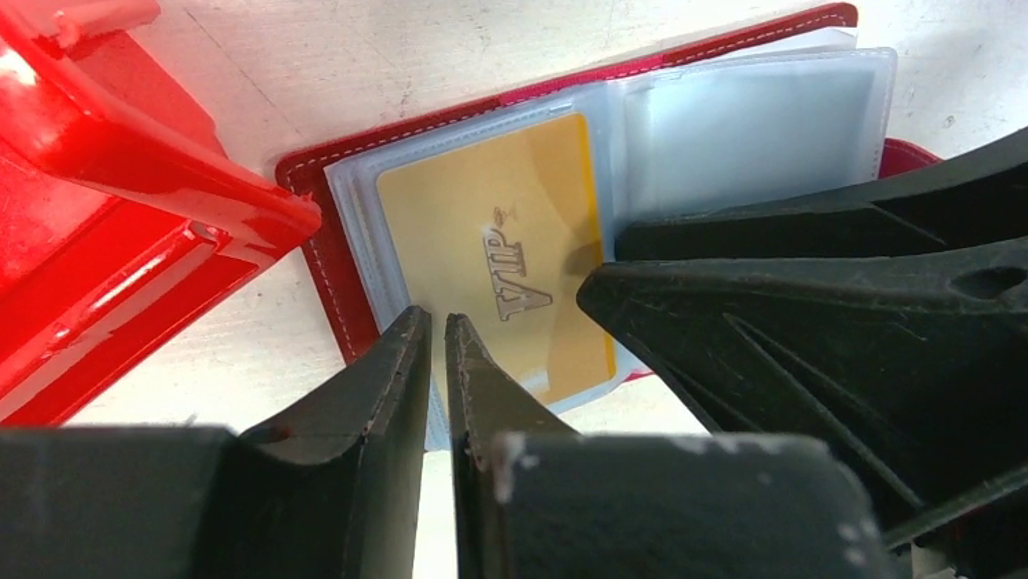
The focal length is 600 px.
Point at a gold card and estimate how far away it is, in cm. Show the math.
Pixel: (491, 206)
Edges: (414, 303), (600, 246)
Size in pixels = √((600 − 414)² + (303 − 246)²) = 195 px
Real size ≈ 5.3 cm
Distance from the camera = focal length × real size / size in pixels = 600 × 5.3 / 195 = 16.3 cm
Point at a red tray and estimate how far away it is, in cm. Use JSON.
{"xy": [76, 221], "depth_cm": 13.8}
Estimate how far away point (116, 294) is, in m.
0.11
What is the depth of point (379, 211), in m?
0.14
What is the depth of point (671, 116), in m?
0.15
